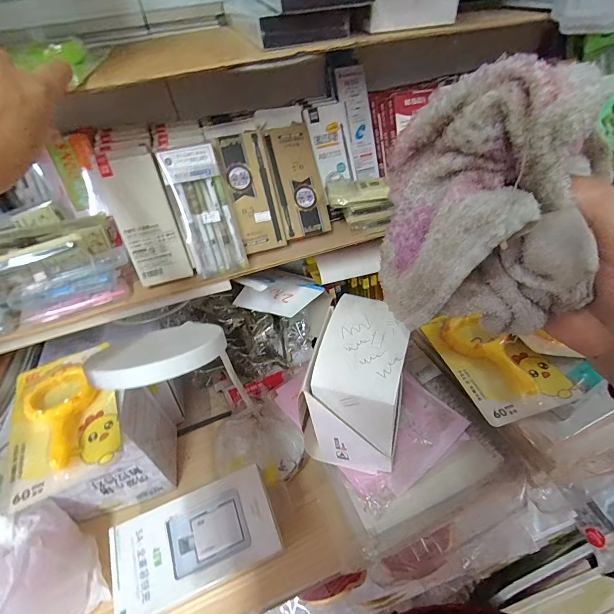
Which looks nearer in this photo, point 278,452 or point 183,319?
point 278,452

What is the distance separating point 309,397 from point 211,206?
0.929 feet

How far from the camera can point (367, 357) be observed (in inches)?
12.46

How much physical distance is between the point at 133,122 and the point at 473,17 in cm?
51.3

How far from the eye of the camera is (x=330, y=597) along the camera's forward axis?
20.57 inches

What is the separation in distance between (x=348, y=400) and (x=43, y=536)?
0.369m

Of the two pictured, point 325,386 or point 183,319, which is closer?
point 325,386

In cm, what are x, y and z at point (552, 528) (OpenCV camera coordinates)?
(37.8, 34.1, 49.9)

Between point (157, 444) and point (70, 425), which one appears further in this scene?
point (157, 444)

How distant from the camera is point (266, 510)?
39.3cm

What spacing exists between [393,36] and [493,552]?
699 millimetres

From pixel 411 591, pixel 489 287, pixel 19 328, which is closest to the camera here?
pixel 489 287

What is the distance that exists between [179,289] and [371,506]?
36.2 centimetres

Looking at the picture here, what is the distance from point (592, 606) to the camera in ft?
2.992

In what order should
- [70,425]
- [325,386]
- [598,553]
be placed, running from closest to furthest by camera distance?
[325,386], [70,425], [598,553]

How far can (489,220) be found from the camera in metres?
0.152

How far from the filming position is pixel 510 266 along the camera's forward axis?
17.8 centimetres

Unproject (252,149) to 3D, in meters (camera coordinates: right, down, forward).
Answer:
(-0.069, -0.204, 0.477)

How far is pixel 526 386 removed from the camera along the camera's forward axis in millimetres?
369

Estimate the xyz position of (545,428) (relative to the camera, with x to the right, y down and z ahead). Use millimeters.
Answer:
(261, 134, 363)

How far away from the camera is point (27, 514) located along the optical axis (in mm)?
387

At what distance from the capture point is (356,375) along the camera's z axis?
0.311m

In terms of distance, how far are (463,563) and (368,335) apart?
45.1cm
